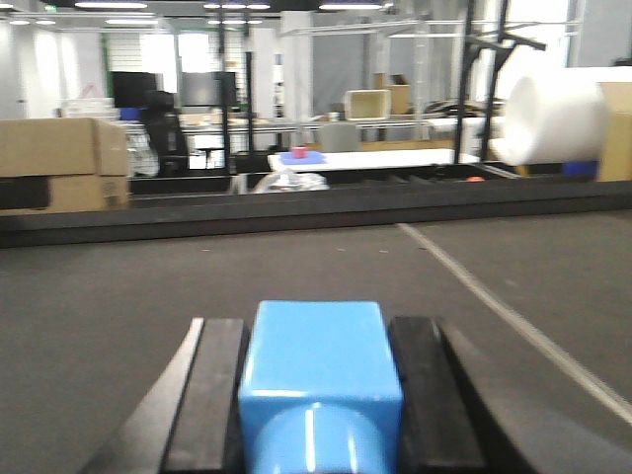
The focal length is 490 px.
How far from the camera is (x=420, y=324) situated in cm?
10.6

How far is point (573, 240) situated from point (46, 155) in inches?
45.52

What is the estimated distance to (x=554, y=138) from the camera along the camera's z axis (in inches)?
62.27

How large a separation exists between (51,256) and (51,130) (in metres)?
0.274

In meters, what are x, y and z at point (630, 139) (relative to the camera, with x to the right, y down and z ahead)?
(0.884, -0.227, 1.380)

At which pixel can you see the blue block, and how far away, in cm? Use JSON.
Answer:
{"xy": [320, 364], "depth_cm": 9.1}

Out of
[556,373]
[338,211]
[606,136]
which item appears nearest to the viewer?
[556,373]

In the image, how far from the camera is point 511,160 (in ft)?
5.775

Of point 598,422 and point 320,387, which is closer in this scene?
point 320,387

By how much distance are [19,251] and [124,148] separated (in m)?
0.354

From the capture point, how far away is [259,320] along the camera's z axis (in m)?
0.104

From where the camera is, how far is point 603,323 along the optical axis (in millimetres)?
708

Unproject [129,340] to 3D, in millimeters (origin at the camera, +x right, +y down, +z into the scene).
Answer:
(-258, 167, 693)

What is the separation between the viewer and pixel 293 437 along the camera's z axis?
0.078 m

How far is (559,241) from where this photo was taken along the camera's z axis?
105.2 cm

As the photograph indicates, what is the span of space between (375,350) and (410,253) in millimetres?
934

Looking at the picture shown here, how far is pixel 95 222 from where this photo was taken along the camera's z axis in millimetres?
1111

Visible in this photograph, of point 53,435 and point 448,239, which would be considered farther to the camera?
point 448,239
